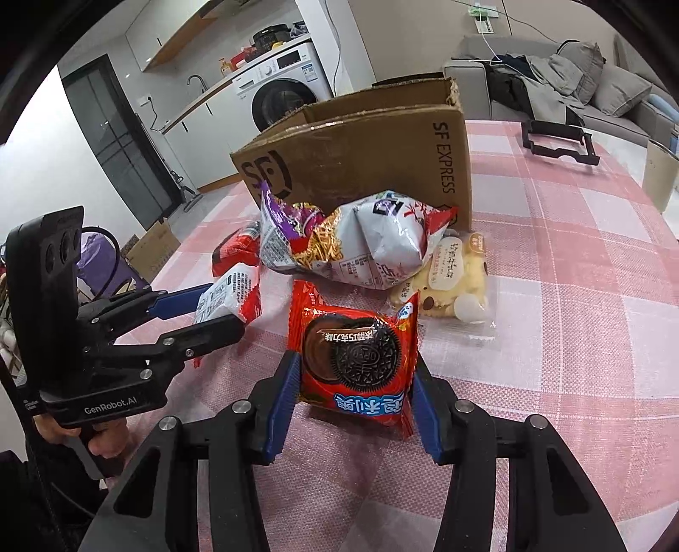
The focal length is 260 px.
In this picture, how far from the camera is pixel (326, 322) in centimetres? Roughly is fine. Answer: 11 cm
In this picture, how far from the camera is pixel (310, 229) in centimetres? Roughly is fine. Answer: 17 cm
In this picture, how far from the camera is pixel (300, 358) in centimetres? Roughly is fine. Answer: 11 cm
